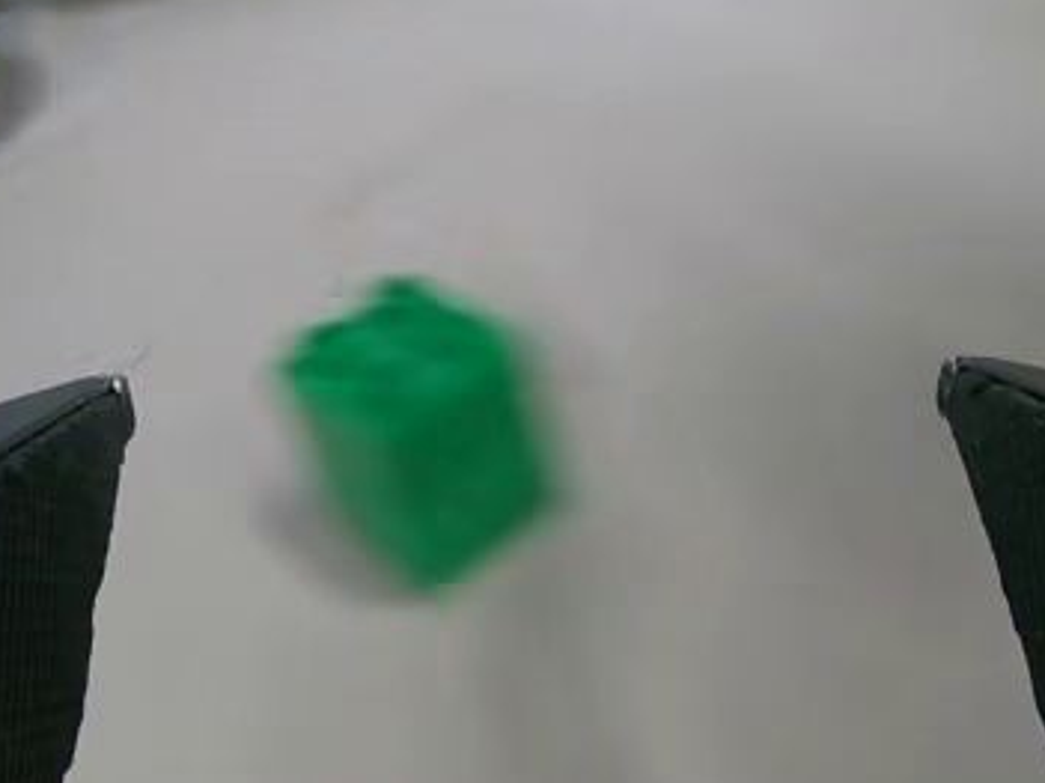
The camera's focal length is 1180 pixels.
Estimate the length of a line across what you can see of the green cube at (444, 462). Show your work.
Physical size ≈ 4.7 cm
Edge pixels: (352, 312), (499, 550)
Size in pixels = √((499 - 352)² + (550 - 312)²) = 280 px
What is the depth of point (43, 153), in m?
0.389
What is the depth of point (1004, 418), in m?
0.093
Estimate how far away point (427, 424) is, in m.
0.178
